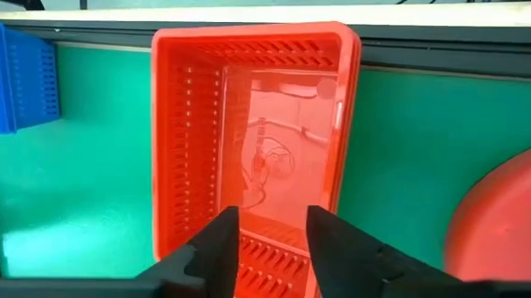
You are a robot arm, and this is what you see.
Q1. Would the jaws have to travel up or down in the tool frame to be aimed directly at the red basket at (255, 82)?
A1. up

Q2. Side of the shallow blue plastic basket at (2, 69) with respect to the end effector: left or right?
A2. left

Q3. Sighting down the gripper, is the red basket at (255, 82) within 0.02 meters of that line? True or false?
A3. false

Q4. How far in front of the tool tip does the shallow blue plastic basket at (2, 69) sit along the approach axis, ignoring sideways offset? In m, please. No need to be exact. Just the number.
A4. 0.22

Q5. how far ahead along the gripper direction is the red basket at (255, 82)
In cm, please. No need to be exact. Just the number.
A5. 12

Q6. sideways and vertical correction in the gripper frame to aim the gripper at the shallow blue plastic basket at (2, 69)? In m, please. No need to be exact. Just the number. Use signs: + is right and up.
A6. -0.26, 0.04

